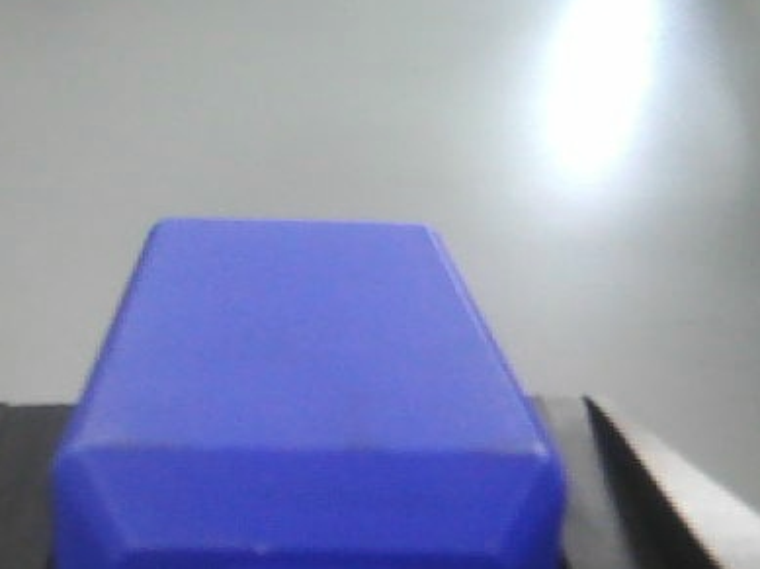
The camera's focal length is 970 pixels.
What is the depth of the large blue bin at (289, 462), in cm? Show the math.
Real size ≈ 4.1 cm
Edge pixels: (55, 462), (557, 462)
Apparent size = 557 - 55 = 502 px
Distance from the camera = focal length × real size / apparent size = 970 × 4.1 / 502 = 7.9 cm
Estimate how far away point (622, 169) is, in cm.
181.4
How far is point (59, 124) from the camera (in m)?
1.873
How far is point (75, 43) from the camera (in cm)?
210.3
